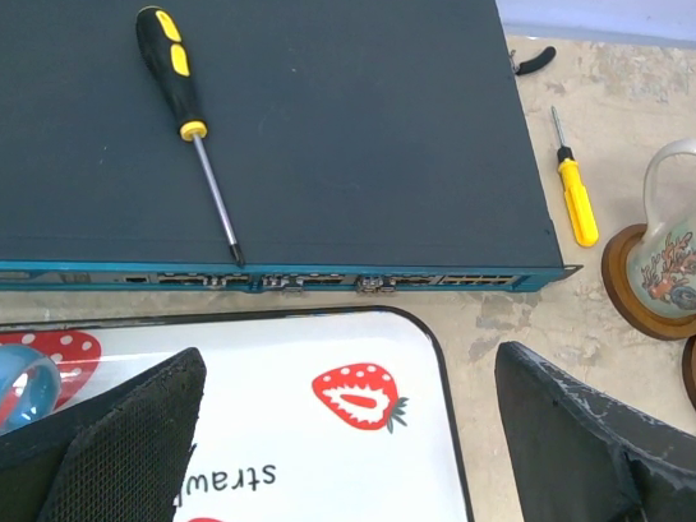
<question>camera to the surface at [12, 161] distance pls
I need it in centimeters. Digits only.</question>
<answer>35.3</answer>
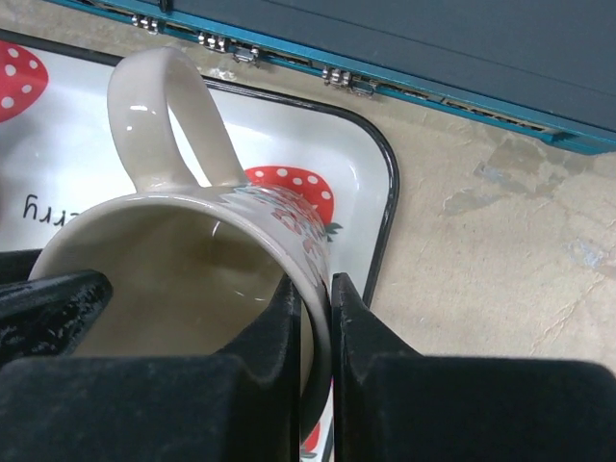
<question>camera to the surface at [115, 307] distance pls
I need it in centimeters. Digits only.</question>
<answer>15.0</answer>
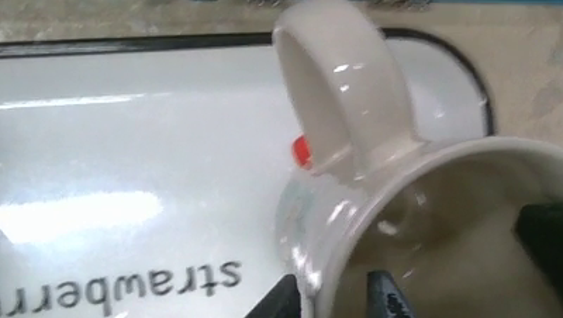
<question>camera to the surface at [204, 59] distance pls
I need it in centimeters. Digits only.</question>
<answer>27.0</answer>
